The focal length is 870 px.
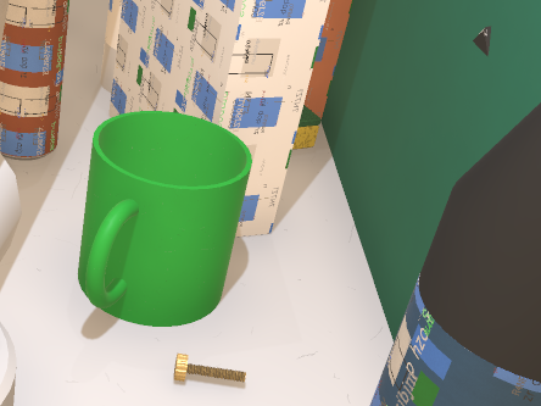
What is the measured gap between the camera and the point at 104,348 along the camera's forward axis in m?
0.472

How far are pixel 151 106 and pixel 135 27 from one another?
0.210ft

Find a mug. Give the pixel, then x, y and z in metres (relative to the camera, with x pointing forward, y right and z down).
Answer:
(161, 220), at (0.460, -0.058, 0.009)

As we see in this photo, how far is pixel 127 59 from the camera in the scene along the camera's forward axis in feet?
2.185

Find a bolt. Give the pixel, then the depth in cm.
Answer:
[205, 371], 46.2 cm

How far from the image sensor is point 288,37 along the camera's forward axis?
526 millimetres

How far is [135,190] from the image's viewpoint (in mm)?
453

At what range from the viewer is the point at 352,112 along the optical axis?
690 mm

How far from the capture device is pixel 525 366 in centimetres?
28.1

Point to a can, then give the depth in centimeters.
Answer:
[31, 62], 58.2 centimeters

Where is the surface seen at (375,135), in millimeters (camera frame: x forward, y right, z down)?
(624, 73, -47)

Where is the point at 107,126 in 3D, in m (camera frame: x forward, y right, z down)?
(0.498, -0.094, -0.044)

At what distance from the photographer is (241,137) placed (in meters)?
0.551

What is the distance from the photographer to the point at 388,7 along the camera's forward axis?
0.637m
